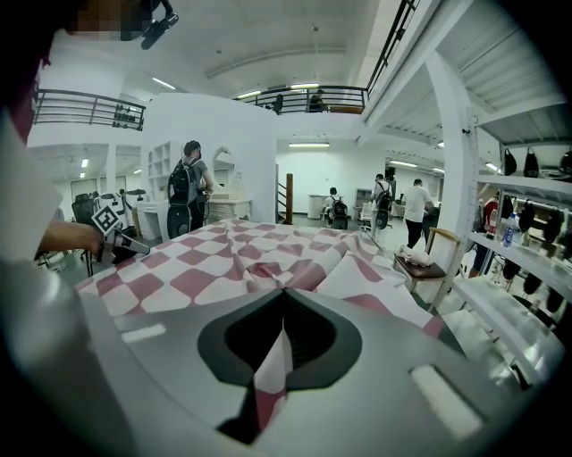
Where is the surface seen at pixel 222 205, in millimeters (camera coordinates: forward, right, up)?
(1631, -808, 243)

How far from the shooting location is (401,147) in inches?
127.23

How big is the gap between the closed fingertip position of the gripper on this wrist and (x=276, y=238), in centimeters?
35.2

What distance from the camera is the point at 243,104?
63.33 inches

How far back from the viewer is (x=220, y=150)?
184.7cm

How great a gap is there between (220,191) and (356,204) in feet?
12.484

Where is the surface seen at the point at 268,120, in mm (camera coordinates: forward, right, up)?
(1660, -256, 1510)

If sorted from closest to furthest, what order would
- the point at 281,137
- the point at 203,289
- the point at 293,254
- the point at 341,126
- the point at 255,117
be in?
the point at 203,289, the point at 293,254, the point at 255,117, the point at 341,126, the point at 281,137

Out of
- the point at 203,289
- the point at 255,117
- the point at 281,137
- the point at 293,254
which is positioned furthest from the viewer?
the point at 281,137

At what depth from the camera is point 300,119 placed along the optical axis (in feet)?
9.363

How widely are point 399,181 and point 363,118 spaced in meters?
3.855

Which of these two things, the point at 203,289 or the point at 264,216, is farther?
the point at 264,216

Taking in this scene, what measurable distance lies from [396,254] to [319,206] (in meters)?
3.108

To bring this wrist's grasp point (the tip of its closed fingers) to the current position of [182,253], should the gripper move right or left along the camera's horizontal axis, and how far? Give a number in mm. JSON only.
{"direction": "left", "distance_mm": 293}

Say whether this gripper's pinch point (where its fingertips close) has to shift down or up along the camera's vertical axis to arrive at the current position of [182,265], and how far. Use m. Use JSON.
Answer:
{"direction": "down", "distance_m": 0.047}

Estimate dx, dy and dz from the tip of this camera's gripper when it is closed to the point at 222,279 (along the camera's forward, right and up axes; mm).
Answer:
(144, -122, -59)

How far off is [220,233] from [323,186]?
413.3 cm

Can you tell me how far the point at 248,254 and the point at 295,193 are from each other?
4.276 m

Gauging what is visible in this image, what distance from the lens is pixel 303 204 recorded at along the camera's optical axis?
14.622 ft

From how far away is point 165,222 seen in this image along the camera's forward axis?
6.296 feet

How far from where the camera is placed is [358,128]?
262.5cm

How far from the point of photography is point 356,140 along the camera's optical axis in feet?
11.702

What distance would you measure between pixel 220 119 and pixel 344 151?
3569 mm

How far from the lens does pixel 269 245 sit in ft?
1.318

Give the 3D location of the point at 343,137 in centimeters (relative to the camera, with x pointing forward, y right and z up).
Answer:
(325.9, 160.9, 247.1)

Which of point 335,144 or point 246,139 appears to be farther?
point 335,144

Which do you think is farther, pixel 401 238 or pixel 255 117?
pixel 401 238
